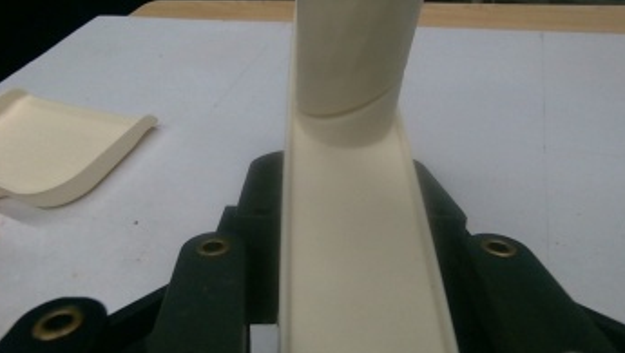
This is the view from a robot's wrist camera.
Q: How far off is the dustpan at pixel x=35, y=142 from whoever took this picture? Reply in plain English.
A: That's 0.320 metres.
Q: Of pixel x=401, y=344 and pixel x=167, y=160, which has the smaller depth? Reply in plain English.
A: The nearer one is pixel x=401, y=344.
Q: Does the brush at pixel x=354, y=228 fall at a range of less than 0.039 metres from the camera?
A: nope
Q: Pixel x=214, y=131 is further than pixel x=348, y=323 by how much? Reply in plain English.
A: 0.234 metres.
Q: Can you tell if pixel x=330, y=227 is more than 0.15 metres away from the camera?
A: nope
